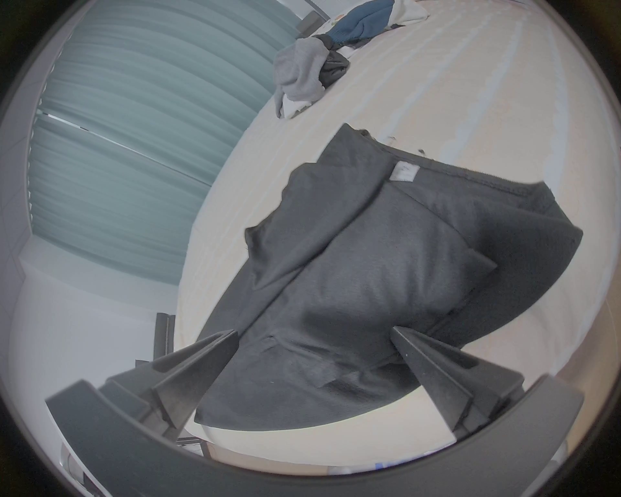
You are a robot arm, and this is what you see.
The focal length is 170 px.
How much extra depth does pixel 253,286 have over pixel 320,349? No need to be exact.
3 inches

Between pixel 368,131 and pixel 341,315, which is further from where the shot was taken?
pixel 368,131

Pixel 237,327 — depth? No need to be exact.
8 inches

Work out which of pixel 237,361 and pixel 180,234 is closer to the camera.
pixel 237,361

Can you measure pixel 180,234 to pixel 368,131? No need to be exact.
81 inches

Pixel 341,315 from pixel 320,349, distance? No need to be exact.
1 inch

